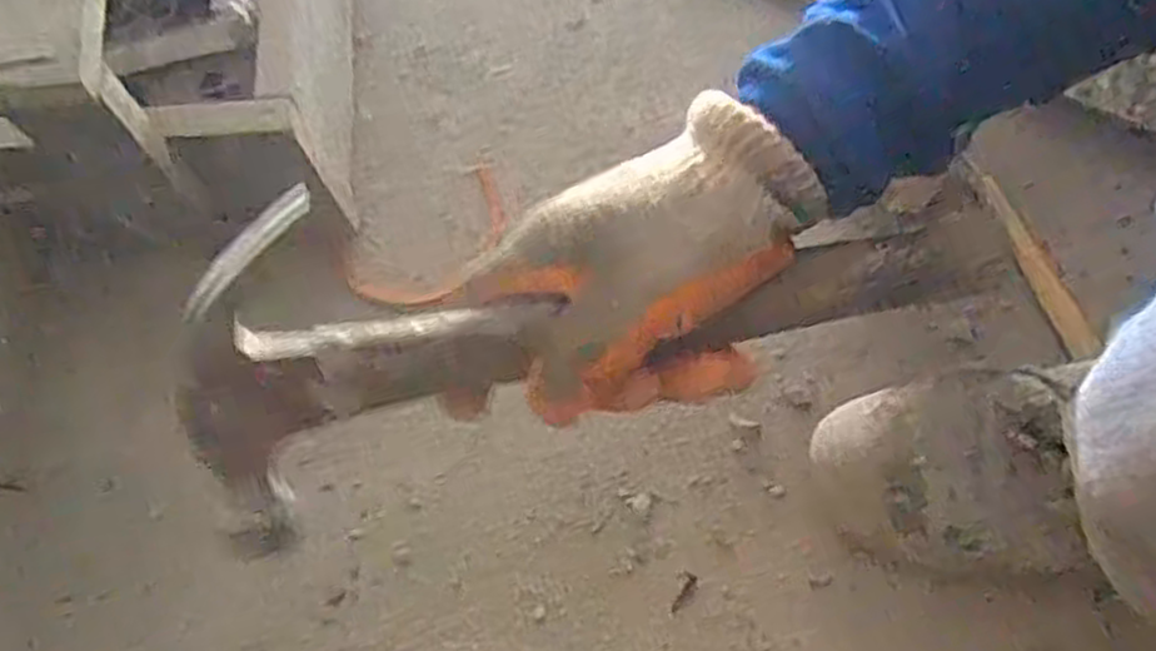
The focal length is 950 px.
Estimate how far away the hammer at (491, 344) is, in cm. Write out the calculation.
Edges: (221, 508), (929, 233)
Physical span across the line of sight ~ 28.8 cm
Span in pixels = sqrt((929 - 221)**2 + (508 - 233)**2) = 760 px
Depth = focal length * physical span / span in pixels = 950 * 28.8 / 760 = 36.0 cm
